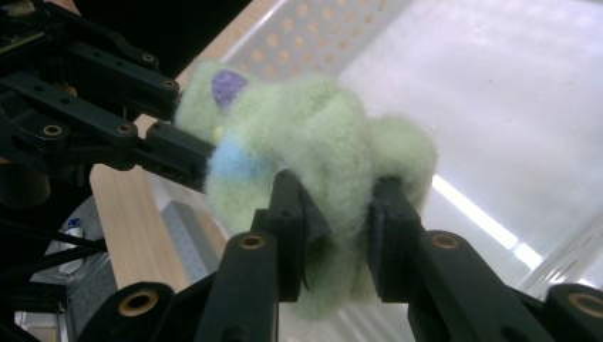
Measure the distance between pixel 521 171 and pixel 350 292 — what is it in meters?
0.141

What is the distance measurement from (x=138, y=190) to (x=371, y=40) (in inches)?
10.77

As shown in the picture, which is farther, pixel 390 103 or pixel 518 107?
pixel 390 103

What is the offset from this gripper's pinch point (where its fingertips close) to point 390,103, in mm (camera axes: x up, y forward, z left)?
(57, 121, -59)

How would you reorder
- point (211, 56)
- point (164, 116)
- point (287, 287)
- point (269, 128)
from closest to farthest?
point (287, 287)
point (269, 128)
point (164, 116)
point (211, 56)

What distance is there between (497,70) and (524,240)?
0.375ft

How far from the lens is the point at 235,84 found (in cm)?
12.0

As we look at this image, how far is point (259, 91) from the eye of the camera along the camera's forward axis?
11.8 cm

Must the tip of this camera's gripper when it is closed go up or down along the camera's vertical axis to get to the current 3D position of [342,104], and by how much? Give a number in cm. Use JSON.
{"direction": "up", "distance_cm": 2.5}

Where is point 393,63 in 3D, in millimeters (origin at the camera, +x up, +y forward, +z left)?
(86, 248, -74)

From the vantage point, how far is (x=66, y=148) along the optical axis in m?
0.112

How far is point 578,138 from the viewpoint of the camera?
0.554 feet

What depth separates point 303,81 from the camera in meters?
0.094

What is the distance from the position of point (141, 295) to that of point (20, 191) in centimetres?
16.9

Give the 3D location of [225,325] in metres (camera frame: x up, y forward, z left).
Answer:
(-0.024, 0.047, 0.012)

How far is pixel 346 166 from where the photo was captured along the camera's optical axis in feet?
0.276

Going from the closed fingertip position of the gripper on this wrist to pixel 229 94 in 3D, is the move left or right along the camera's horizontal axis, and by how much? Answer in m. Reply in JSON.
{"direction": "left", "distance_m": 0.037}

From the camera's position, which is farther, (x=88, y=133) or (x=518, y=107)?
(x=518, y=107)

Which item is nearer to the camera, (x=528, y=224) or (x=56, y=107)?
(x=56, y=107)

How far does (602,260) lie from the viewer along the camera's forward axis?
114 mm

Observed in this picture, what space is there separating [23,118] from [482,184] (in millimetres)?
219

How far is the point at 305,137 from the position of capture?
0.090 meters

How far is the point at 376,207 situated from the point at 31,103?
132 millimetres

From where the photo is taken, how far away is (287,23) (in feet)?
0.716

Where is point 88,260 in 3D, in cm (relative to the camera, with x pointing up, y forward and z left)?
(-40.3, 138.5, 95.7)

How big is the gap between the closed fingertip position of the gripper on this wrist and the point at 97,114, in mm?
93

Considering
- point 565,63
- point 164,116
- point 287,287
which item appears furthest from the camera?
point 565,63
